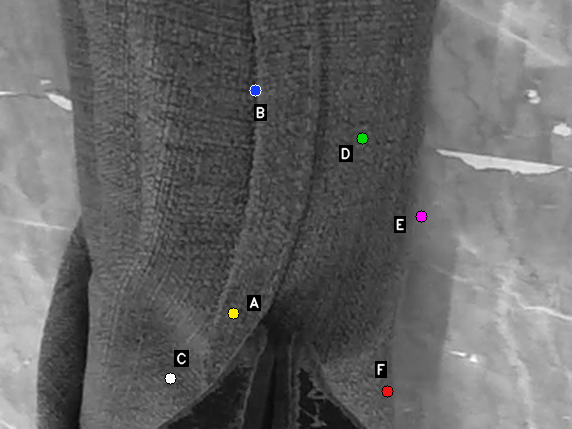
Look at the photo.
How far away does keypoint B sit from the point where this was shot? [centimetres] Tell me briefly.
Looks like 14 cm.
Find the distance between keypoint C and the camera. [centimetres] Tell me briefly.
Maybe 17 cm.
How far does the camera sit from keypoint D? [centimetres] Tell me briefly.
Around 14 cm.
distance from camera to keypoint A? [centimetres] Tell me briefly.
15 cm from the camera.
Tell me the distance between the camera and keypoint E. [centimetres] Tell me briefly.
Around 17 cm.
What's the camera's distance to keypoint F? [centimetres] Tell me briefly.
Around 17 cm.
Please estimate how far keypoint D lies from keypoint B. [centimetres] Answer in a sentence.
I get 2 cm.
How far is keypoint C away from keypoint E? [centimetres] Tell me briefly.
~7 cm
